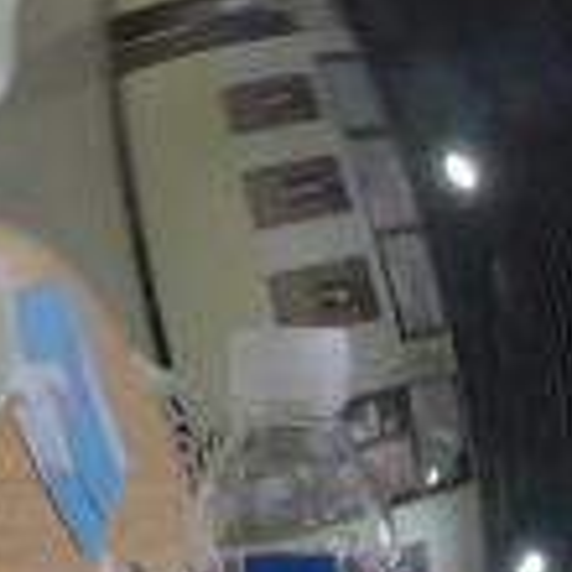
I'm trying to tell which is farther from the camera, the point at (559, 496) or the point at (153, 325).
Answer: the point at (153, 325)
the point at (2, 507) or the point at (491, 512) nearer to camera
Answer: the point at (2, 507)
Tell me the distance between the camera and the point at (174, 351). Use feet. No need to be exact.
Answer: 12 feet
